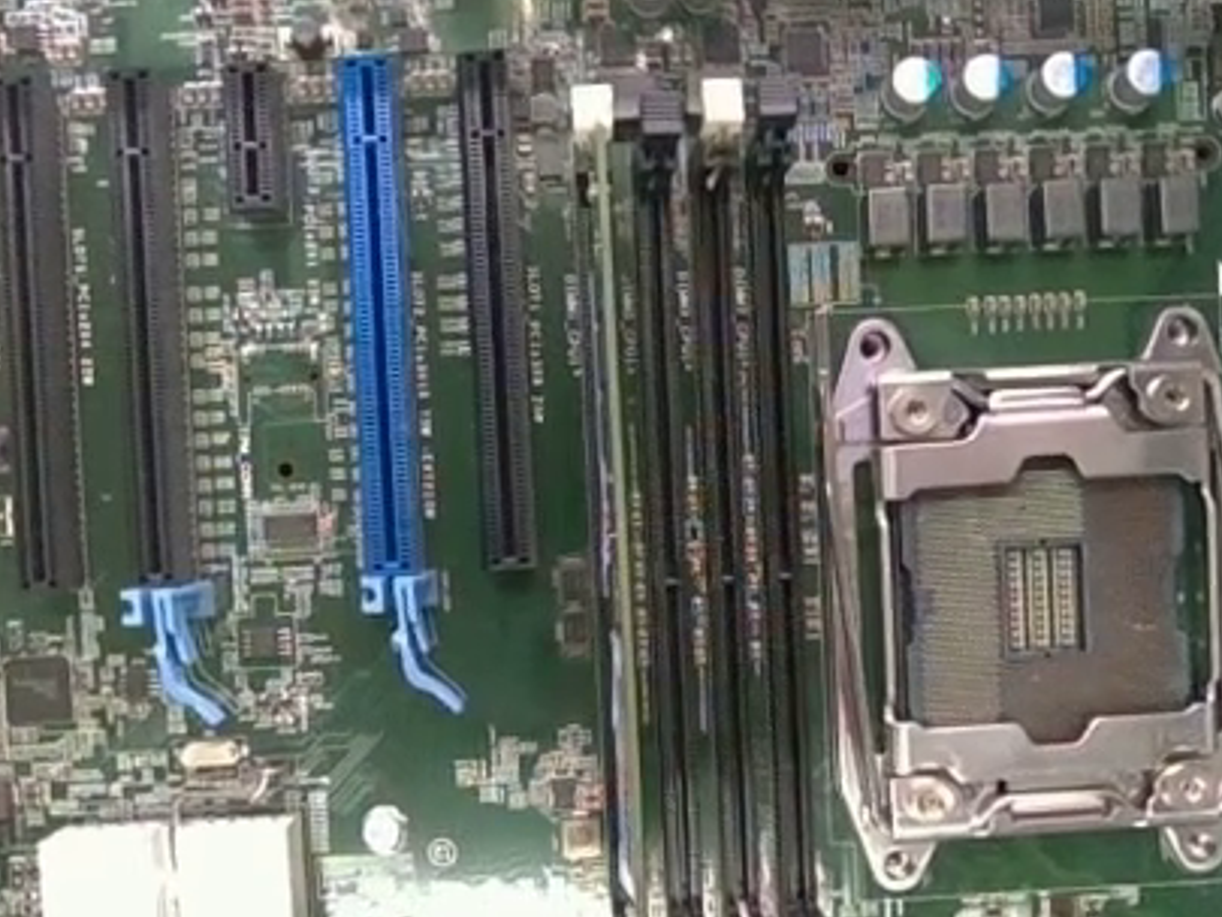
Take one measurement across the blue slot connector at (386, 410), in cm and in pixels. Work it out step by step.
Real size ≈ 10.9 cm
Endpoints: (349, 59), (416, 689)
Size in the image = sqrt((416 - 349)^2 + (689 - 59)^2) = 634 px
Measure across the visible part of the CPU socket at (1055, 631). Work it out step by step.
Real size ≈ 8.3 cm
Endpoints: (1040, 368), (1067, 831)
Size in the image = sqrt((1067 - 1040)^2 + (831 - 368)^2) = 464 px
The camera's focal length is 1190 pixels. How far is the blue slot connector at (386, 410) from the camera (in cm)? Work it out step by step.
Depth = focal length * real size / size in the image = 1190 * 10.9 / 634 = 20.5 cm
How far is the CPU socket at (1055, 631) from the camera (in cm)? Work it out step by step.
Depth = focal length * real size / size in the image = 1190 * 8.3 / 464 = 21.3 cm
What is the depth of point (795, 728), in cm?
21.5
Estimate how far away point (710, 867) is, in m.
0.215
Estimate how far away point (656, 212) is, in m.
0.213
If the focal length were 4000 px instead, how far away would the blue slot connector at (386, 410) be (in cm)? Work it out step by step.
Depth = focal length * real size / size in the image = 4000 * 10.9 / 634 = 68.8 cm
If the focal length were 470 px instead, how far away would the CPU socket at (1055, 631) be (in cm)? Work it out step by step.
Depth = focal length * real size / size in the image = 470 * 8.3 / 464 = 8.4 cm
